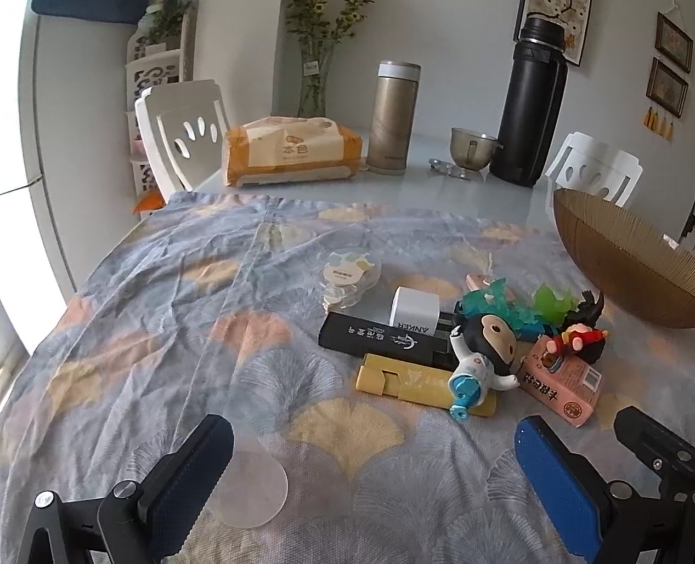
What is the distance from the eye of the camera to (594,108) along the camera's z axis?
34.63 inches

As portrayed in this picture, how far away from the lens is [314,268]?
0.910 ft

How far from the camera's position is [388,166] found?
0.549 meters

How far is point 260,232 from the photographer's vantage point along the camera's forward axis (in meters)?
0.323

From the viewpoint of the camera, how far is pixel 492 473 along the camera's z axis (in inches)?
5.40

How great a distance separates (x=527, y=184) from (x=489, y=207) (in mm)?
261

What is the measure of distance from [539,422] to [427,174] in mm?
560

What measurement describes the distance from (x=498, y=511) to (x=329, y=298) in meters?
0.165

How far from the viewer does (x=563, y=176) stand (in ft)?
2.856

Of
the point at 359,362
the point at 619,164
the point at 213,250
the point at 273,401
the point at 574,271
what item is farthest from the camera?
the point at 619,164

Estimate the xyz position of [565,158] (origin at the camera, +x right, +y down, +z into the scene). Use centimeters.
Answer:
(68.8, -42.3, 87.2)

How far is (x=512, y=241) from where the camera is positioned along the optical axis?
36.8 centimetres

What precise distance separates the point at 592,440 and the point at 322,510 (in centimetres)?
16.7

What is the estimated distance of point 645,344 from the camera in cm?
23.0

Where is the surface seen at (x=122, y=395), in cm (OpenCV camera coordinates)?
(-13.4, 6.1, 15.7)

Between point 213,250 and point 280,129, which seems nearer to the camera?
point 213,250

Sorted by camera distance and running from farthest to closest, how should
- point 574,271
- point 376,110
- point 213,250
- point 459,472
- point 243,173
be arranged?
point 376,110
point 243,173
point 574,271
point 213,250
point 459,472

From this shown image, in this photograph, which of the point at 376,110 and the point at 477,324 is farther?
the point at 376,110

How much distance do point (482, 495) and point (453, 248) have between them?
253mm

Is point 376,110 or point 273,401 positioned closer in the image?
point 273,401

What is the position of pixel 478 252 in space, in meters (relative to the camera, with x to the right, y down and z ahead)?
(0.135, -0.033, 0.334)

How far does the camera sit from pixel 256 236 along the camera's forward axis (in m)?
0.316

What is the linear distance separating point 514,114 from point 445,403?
0.655 m
